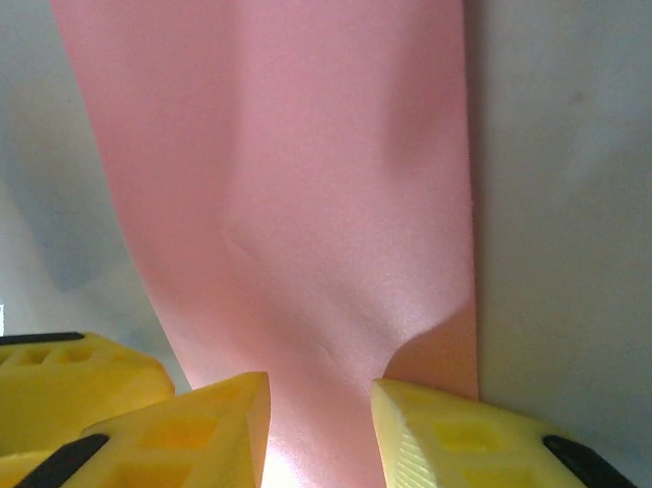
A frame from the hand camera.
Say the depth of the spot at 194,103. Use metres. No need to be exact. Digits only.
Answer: 0.08
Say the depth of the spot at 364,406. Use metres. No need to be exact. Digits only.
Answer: 0.10
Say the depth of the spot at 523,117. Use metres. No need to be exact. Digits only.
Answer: 0.05
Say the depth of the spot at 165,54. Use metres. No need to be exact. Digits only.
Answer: 0.08
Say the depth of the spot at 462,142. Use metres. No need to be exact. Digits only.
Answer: 0.06
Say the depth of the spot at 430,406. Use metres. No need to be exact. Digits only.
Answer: 0.07
